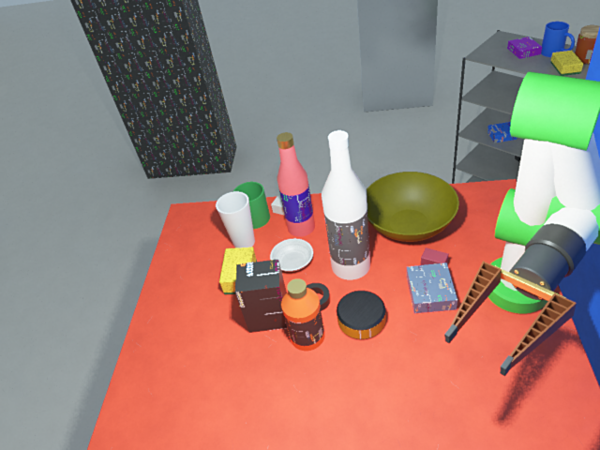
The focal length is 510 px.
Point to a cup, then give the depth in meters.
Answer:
(237, 219), 1.006 meters

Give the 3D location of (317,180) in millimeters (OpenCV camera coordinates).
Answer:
(86, -220, 2546)

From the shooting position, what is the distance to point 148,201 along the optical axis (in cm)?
261.0

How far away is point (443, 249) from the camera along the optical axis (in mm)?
1001

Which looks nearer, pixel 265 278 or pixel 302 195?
pixel 265 278

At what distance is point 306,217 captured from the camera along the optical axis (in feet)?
3.438

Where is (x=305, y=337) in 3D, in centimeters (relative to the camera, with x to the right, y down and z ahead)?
(0.9, 18.5, 85.0)

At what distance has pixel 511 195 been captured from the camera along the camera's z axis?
0.785 metres

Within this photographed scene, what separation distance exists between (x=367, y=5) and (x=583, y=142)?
2140 mm

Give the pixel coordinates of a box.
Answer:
(261, 294)

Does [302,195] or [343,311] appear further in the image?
[302,195]

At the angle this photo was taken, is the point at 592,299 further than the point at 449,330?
Yes

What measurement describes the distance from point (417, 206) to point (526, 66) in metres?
0.825

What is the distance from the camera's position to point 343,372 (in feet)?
2.757

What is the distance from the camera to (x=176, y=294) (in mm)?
1011

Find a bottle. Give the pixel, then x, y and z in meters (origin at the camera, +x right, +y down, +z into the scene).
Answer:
(345, 213), at (0.076, -0.020, 0.860)

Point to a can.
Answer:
(361, 314)

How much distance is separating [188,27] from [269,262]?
1.613 meters

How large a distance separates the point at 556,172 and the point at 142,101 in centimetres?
211.2

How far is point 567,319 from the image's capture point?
0.626 meters

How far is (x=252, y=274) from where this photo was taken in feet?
2.835
